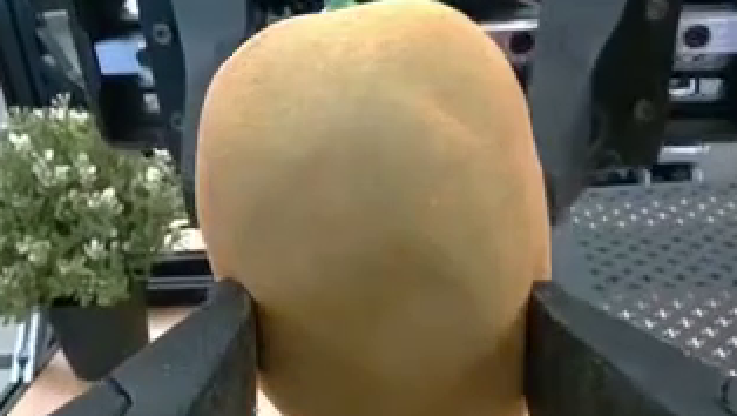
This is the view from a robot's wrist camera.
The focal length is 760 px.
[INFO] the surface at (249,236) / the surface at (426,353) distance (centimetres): 2.7
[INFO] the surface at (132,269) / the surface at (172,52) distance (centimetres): 38.1
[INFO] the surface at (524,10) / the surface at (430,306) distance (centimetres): 12.2
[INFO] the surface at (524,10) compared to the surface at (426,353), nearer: surface at (426,353)
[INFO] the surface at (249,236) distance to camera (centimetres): 9.9
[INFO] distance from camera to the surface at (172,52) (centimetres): 19.1
